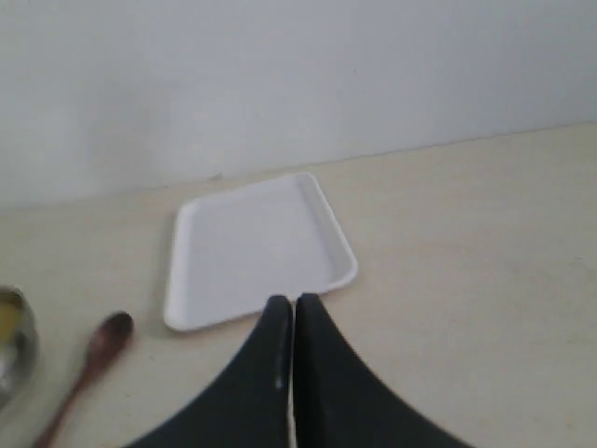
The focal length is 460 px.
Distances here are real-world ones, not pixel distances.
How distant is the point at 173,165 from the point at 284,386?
That's roughly 67.0 cm.

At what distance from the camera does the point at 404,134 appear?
The point at 404,134 sits about 66.4 cm away.

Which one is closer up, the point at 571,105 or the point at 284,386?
The point at 284,386 is closer to the camera.

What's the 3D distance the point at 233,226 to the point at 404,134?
approx 28.0 cm

